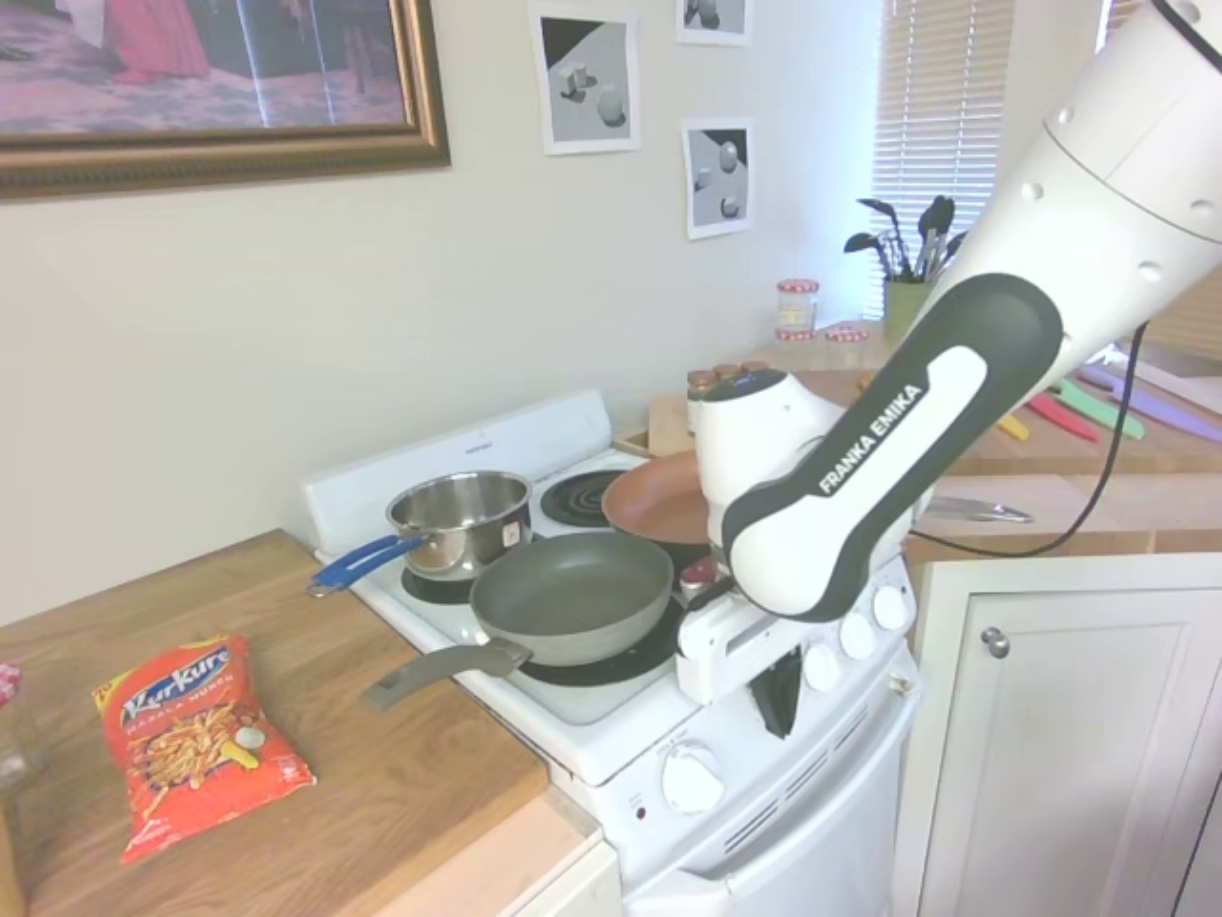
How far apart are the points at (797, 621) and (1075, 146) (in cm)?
42.5
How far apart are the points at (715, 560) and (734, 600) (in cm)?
3.6
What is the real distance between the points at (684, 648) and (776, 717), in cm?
15.1
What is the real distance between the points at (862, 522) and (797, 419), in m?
0.134
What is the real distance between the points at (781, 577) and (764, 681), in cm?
24.1
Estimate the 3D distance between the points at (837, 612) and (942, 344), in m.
0.180
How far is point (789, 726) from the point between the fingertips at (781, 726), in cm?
1.0
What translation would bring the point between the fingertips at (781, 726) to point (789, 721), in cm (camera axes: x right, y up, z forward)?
0.5, 0.9, -1.1
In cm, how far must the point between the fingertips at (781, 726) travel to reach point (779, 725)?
2.4
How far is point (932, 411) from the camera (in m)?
0.388
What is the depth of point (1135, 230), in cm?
33.9
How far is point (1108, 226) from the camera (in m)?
0.343
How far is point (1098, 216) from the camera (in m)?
0.344
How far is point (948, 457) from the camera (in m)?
0.393
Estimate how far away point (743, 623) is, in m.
0.616
